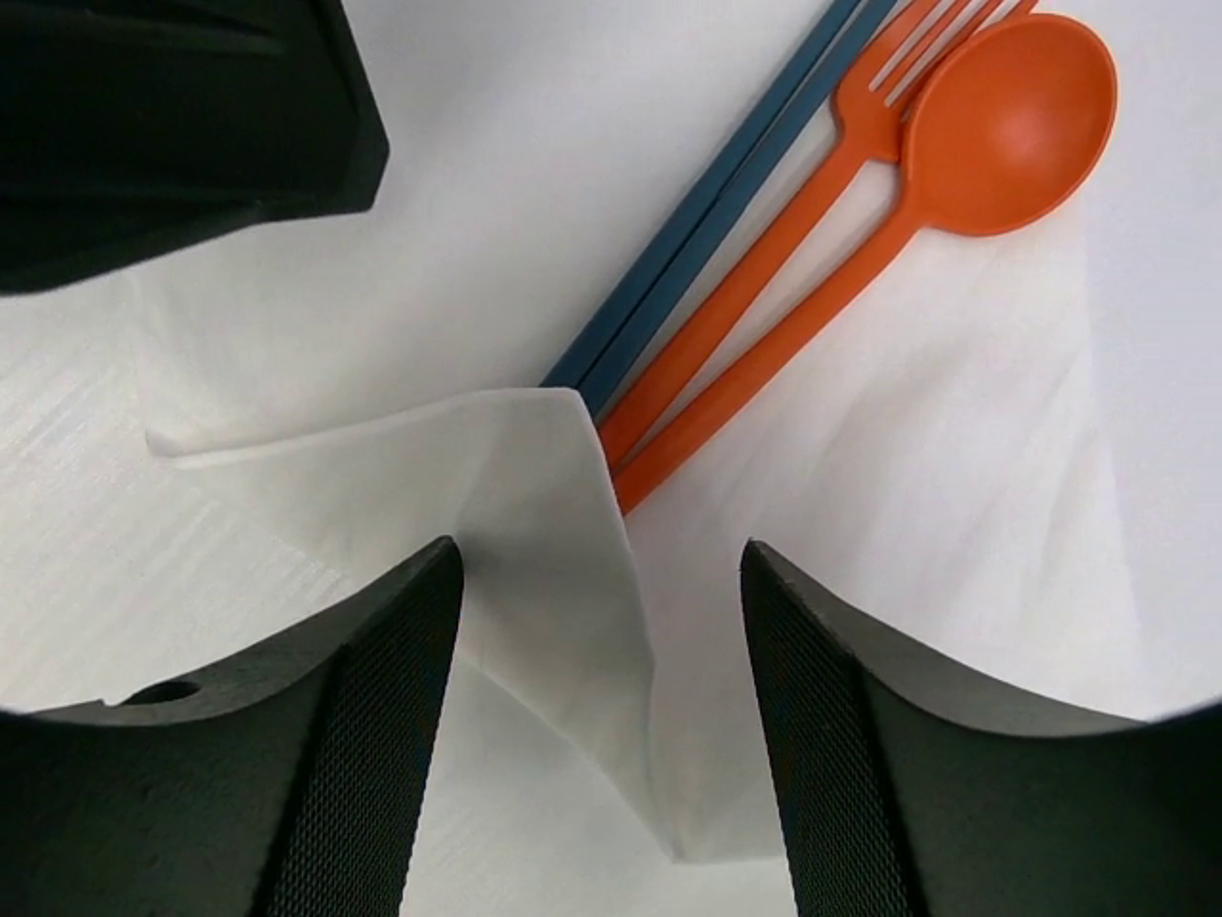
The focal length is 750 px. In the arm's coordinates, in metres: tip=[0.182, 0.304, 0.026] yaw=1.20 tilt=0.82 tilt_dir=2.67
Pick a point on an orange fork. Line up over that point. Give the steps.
Orange fork: pixel (867, 119)
Spot straight below the gripper: (596, 542)
Error right in the image ≈ 0.057 m
Error up in the image ≈ 0.090 m
Image right, in the arm's axes = (cos(yaw), sin(yaw)) = (cos(1.20), sin(1.20)) = (0.362, 0.932)
Image up, in the arm's axes = (-sin(yaw), cos(yaw)) = (-0.932, 0.362)
Move = error right * image right + error up * image up = 0.057 * (0.362, 0.932) + 0.090 * (-0.932, 0.362) = (-0.063, 0.086) m
Target = tip + move = (0.182, 0.304) + (-0.063, 0.086) = (0.119, 0.390) m
Length of the move = sqrt((-0.063)^2 + 0.086^2) = 0.107 m
Lined up already (within 0.02 m)? 0.107 >= 0.02, so no
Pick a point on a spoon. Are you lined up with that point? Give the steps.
Spoon: pixel (1007, 132)
Spot straight below the gripper: (596, 542)
Error right in the image ≈ 0.087 m
Error up in the image ≈ 0.088 m
Image right, in the arm's axes = (cos(yaw), sin(yaw)) = (cos(1.20), sin(1.20)) = (0.362, 0.932)
Image up, in the arm's axes = (-sin(yaw), cos(yaw)) = (-0.932, 0.362)
Move = error right * image right + error up * image up = 0.087 * (0.362, 0.932) + 0.088 * (-0.932, 0.362) = (-0.051, 0.113) m
Target = tip + move = (0.182, 0.304) + (-0.051, 0.113) = (0.131, 0.417) m
Length of the move = sqrt((-0.051)^2 + 0.113^2) = 0.124 m
Lined up (within 0.02 m)? 0.124 >= 0.02, so no
